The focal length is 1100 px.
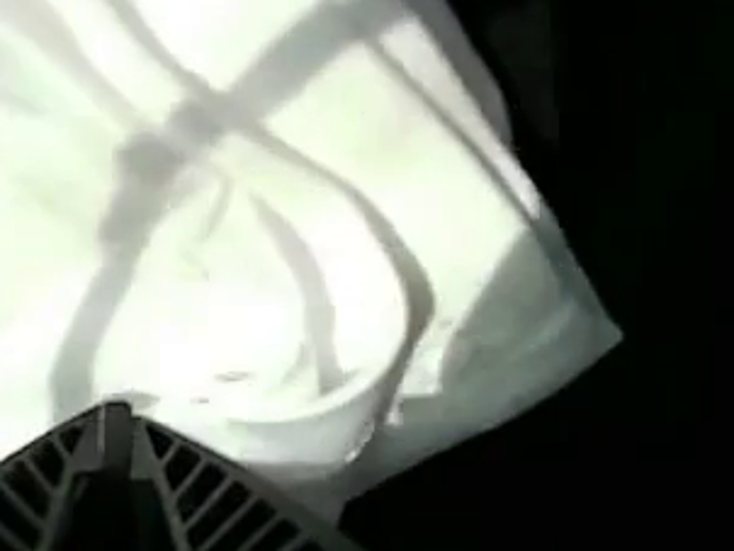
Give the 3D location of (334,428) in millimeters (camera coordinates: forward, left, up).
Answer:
(140, 4, -19)

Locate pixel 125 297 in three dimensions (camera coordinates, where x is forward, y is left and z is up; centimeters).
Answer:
(14.1, 3.1, -0.3)

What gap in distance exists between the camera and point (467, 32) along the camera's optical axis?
0.416 ft

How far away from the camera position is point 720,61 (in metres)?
0.129

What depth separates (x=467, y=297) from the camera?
5.43 inches

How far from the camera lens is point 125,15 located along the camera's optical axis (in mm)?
126

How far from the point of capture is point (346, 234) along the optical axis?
0.136 m

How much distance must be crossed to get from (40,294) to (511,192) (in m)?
0.061

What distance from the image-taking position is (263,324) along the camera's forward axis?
140 mm

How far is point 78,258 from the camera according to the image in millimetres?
139

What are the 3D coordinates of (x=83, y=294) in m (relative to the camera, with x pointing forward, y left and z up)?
(0.141, 0.037, -0.003)

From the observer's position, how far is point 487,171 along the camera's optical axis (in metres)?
0.134

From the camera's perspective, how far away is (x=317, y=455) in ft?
0.460
